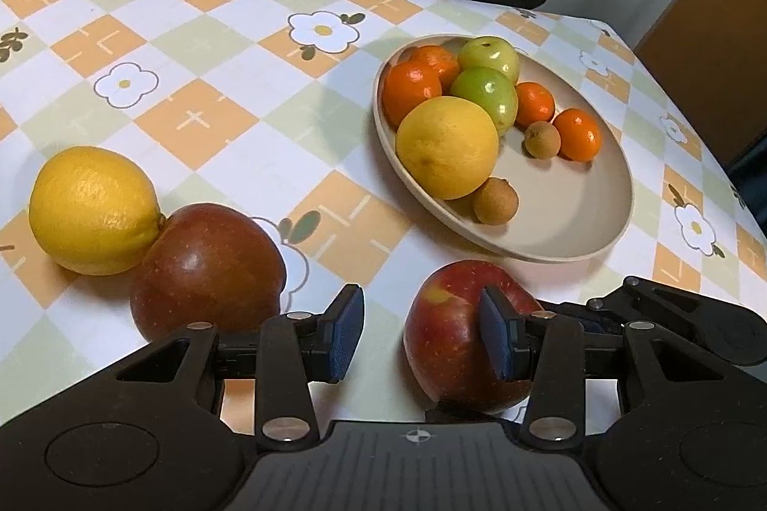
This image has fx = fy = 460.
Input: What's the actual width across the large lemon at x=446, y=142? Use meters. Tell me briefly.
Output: The large lemon at x=446, y=142 has a width of 0.055 m.
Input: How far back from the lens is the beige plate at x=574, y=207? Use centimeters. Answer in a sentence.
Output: Seen from the camera, the beige plate at x=574, y=207 lies at a depth of 30.7 cm.
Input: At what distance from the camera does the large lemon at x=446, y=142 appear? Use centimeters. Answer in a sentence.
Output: The distance from the camera to the large lemon at x=446, y=142 is 22.9 cm.
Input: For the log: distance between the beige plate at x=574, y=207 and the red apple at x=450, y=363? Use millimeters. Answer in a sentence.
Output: Taking depth into account, the beige plate at x=574, y=207 and the red apple at x=450, y=363 are 191 mm apart.
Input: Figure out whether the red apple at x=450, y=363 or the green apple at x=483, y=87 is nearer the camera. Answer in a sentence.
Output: Comparing how far the green apple at x=483, y=87 and the red apple at x=450, y=363 are from the camera, the nearer is the red apple.
